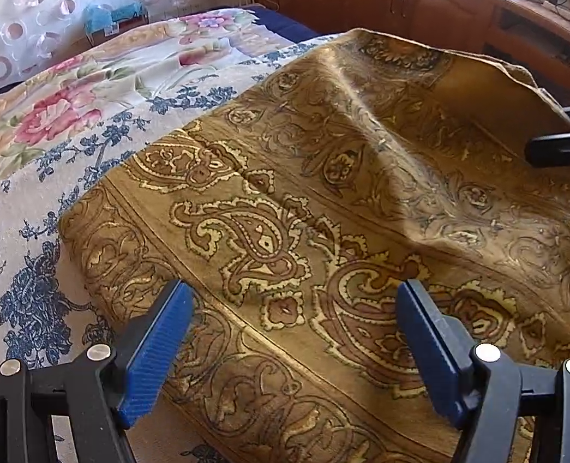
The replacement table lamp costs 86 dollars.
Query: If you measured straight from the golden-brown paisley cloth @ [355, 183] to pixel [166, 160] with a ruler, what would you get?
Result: 100 mm
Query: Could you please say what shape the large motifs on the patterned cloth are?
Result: The large motifs are curved teardrop shapes.
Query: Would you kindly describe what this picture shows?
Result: The picture shows a golden-brown paisley cloth spread over floral bedding, with two black and blue gripper fingers in the foreground and wooden furniture in the background.
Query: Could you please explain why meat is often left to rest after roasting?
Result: Resting helps the meat hold on to its juices, so it stays moist when it is sliced.
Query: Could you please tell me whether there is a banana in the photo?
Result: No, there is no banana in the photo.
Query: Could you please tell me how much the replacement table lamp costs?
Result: The replacement table lamp costs 86 dollars.
